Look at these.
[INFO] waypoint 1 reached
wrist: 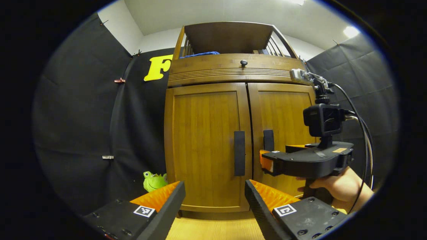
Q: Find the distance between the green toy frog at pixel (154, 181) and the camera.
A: 17.9 inches
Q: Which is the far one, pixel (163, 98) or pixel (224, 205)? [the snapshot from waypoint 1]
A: pixel (163, 98)
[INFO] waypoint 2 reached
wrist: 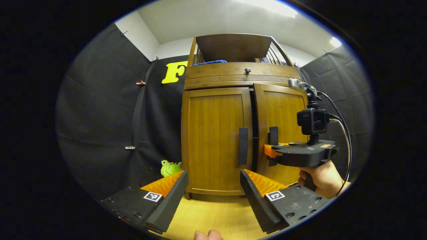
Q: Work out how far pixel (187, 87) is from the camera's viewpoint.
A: 16.7 inches
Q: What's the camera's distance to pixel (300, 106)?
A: 12.7 inches
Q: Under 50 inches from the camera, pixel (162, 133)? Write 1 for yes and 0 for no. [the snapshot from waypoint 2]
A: 1
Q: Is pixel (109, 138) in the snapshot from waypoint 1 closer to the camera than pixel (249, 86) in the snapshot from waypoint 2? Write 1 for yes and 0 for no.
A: 0
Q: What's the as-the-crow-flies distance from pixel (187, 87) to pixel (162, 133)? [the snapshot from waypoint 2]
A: 26.1 inches
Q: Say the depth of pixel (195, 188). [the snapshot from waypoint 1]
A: 13.6 inches
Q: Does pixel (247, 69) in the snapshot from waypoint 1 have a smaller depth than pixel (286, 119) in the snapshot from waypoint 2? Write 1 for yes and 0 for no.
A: 0
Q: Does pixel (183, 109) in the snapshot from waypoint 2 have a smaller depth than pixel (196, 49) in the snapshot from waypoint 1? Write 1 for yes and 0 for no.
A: 1
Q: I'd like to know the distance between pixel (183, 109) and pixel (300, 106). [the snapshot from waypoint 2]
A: 19.0 inches
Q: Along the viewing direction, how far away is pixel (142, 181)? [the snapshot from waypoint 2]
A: 30.1 inches
